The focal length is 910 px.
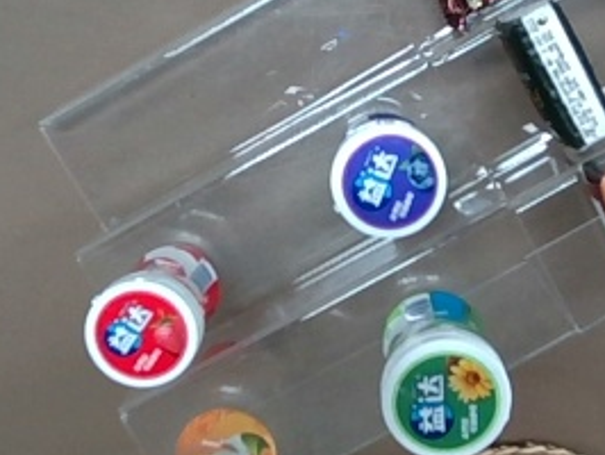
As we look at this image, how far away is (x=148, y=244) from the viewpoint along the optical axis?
577 mm

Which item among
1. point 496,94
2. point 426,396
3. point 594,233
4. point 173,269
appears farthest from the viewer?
point 496,94

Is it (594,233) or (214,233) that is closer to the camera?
(594,233)

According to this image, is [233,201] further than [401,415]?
Yes

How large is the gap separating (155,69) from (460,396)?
0.298m

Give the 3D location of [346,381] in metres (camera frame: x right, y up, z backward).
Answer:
(0.028, -0.095, -0.561)

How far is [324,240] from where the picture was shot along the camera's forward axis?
0.585m

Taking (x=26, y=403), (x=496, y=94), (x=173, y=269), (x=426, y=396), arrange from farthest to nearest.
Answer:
(x=26, y=403), (x=496, y=94), (x=173, y=269), (x=426, y=396)

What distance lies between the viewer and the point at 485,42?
0.543 m

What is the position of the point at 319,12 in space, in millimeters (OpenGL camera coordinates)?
(11, 132, -551)

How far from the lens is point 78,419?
2.050 feet

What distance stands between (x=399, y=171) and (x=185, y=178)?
0.724 feet

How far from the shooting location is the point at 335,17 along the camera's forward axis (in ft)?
1.808

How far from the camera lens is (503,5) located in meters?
0.433

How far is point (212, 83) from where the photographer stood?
565 millimetres

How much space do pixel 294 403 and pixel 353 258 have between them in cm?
10.1

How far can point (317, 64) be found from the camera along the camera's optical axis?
1.831 feet

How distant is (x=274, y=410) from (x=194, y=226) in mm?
129

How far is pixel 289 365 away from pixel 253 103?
0.536 ft

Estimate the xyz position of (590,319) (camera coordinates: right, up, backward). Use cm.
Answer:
(17.4, -5.6, -53.4)

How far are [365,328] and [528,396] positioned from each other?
0.124 m

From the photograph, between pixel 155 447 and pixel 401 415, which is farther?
pixel 155 447

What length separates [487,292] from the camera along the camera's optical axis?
1.713 feet
